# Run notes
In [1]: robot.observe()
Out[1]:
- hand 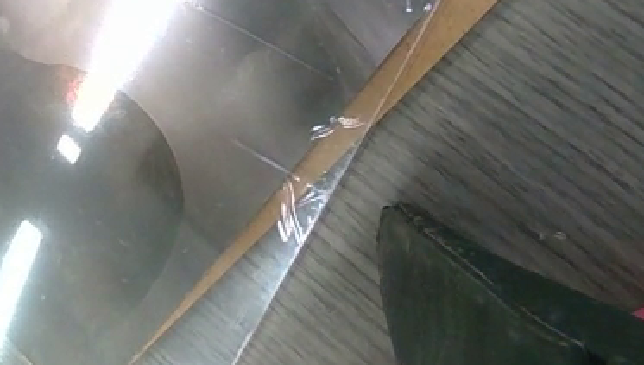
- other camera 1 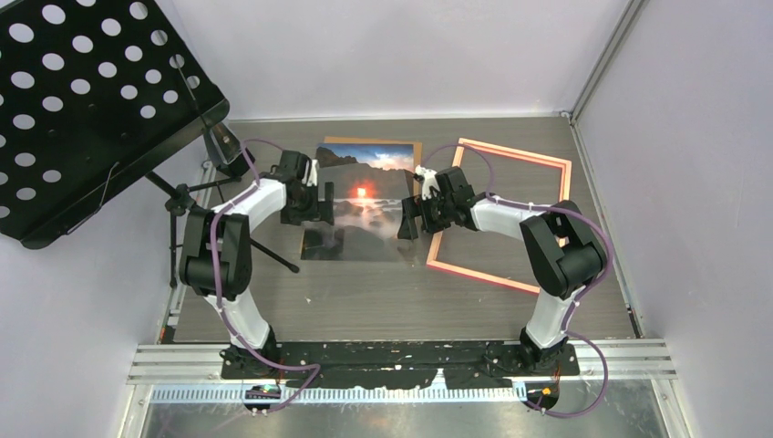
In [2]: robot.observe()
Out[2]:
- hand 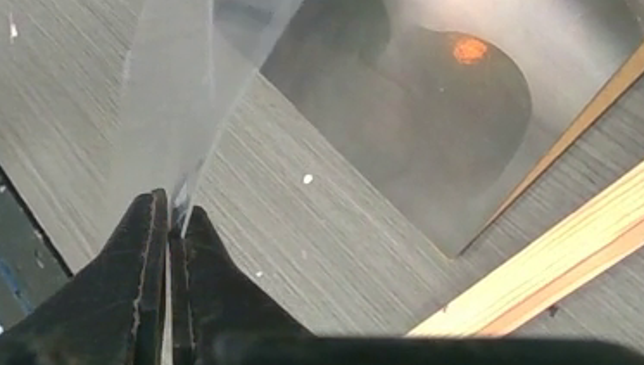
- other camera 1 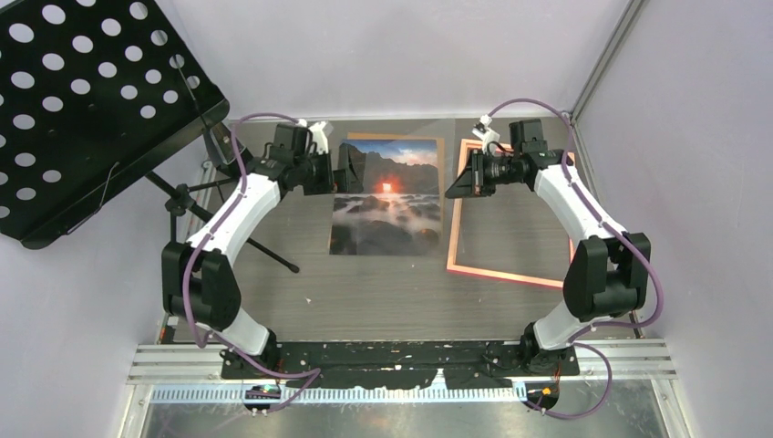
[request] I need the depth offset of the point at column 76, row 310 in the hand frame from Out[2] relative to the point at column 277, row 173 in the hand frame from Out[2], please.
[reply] -291 mm
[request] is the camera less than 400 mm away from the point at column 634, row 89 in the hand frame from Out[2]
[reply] yes
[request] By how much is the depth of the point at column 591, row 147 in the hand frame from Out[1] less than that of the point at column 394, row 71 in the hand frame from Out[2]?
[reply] 185 mm
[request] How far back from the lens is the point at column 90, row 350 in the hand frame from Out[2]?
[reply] 75 mm
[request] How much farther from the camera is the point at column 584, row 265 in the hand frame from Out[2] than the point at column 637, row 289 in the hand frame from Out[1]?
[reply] 141 mm
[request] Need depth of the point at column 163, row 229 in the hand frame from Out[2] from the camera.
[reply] 122 mm
